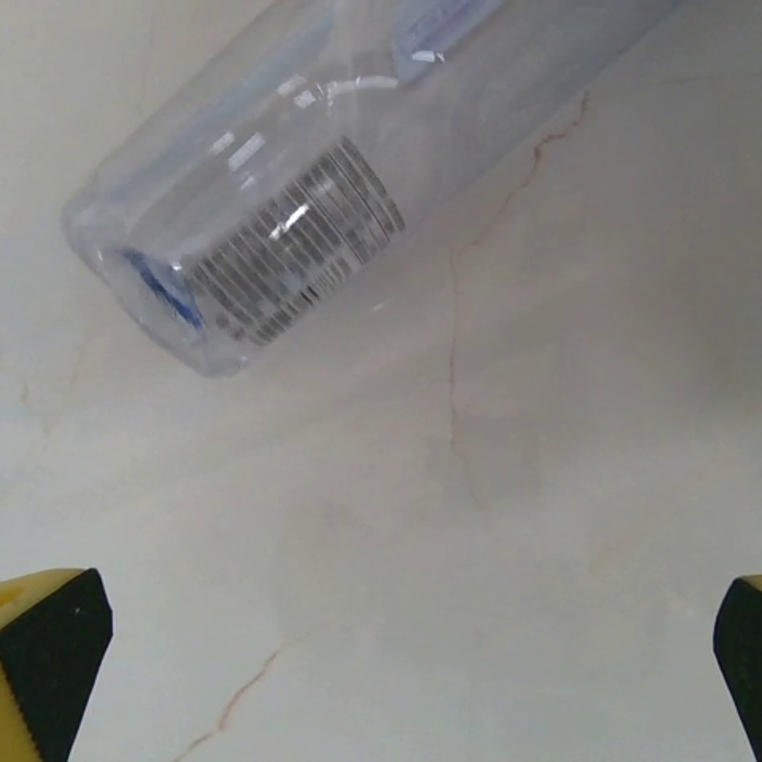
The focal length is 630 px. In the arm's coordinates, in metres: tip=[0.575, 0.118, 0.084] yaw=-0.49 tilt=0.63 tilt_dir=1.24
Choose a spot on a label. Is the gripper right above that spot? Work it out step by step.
Label: pixel (429, 30)
Spot straight below the gripper: (438, 554)
Gap right in the image ≈ -0.003 m
Gap up in the image ≈ 0.139 m
Image right, in the arm's axes = (cos(yaw), sin(yaw)) = (cos(-0.49), sin(-0.49)) = (0.882, -0.471)
Image up, in the arm's axes = (-sin(yaw), cos(yaw)) = (0.471, 0.882)
Move = gap right × image right + gap up × image up = -0.003 × (0.882, -0.471) + 0.139 × (0.471, 0.882) = (0.063, 0.124) m
Target = tip + move = (0.575, 0.118) + (0.063, 0.124) = (0.638, 0.242) m
Distance to move = √(0.063² + 0.124²) = 0.139 m
Lined up (within 0.02 m)? 0.139 ≥ 0.02, so no
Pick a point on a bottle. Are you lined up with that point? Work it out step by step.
Bottle: pixel (345, 118)
Spot straight below the gripper: (438, 554)
Gap right in the image ≈ -0.025 m
Gap up in the image ≈ 0.115 m
Image right, in the arm's axes = (cos(yaw), sin(yaw)) = (cos(-0.49), sin(-0.49)) = (0.882, -0.471)
Image up, in the arm's axes = (-sin(yaw), cos(yaw)) = (0.471, 0.882)
Move = gap right × image right + gap up × image up = -0.025 × (0.882, -0.471) + 0.115 × (0.471, 0.882) = (0.032, 0.113) m
Target = tip + move = (0.575, 0.118) + (0.032, 0.113) = (0.607, 0.231) m
Distance to move = √(0.032² + 0.113²) = 0.117 m
Lined up (within 0.02 m)? 0.117 ≥ 0.02, so no
